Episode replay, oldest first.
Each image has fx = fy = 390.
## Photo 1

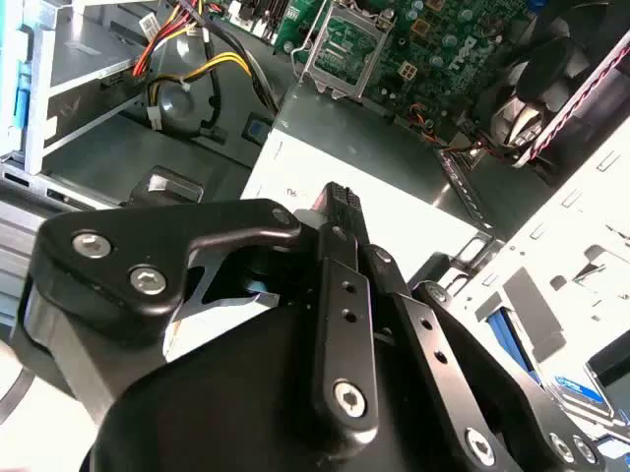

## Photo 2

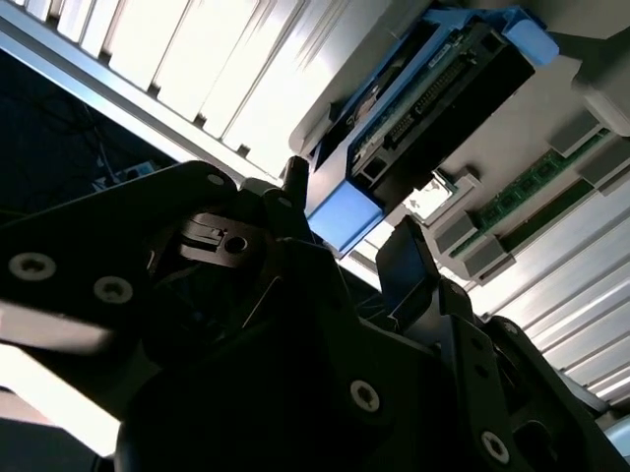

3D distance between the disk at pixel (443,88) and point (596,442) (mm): 108
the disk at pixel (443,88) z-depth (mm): 131
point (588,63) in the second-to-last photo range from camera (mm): 191
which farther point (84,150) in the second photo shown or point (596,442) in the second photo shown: point (84,150) in the second photo shown
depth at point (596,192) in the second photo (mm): 305
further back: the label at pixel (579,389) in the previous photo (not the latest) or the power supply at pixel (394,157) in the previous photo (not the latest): label
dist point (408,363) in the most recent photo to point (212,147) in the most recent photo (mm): 266
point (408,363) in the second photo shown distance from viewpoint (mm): 85
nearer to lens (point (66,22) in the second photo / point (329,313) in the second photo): point (329,313) in the second photo
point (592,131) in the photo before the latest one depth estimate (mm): 184
